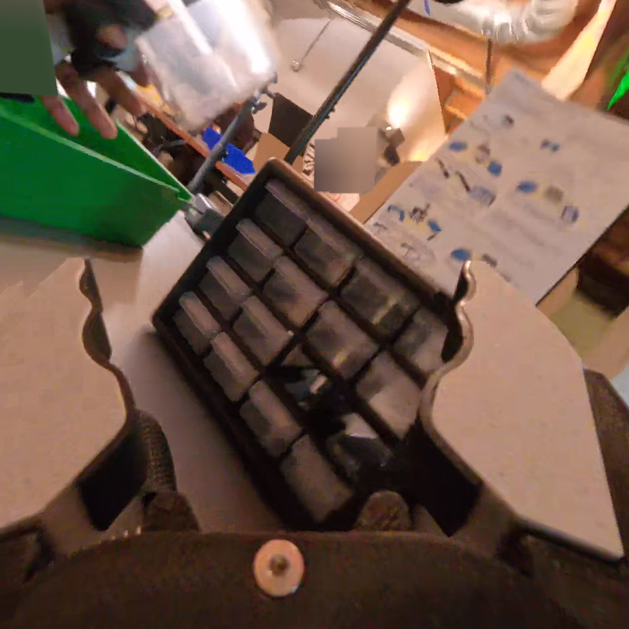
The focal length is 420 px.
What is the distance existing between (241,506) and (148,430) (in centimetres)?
9.4

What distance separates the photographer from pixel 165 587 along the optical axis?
0.050m

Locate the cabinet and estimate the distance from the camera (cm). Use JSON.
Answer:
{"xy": [298, 346], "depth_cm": 36.6}

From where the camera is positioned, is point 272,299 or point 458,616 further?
point 272,299

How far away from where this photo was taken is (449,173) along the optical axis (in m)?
0.721

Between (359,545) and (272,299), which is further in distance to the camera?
(272,299)

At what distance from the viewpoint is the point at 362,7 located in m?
4.076

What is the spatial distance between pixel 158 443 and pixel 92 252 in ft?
0.904

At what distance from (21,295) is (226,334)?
0.172 m

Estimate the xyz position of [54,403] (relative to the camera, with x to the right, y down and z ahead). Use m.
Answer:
(-0.046, 0.015, 0.072)

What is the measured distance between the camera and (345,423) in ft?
1.128

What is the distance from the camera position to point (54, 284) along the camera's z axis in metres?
0.101

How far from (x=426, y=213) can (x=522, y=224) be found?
0.467 ft

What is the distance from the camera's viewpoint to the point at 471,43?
4.608 meters

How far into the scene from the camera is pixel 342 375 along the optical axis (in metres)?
0.344

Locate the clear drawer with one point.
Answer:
(211, 47)

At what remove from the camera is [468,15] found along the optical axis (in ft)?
10.314

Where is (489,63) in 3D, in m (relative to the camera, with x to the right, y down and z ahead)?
(1.695, -2.502, 4.108)
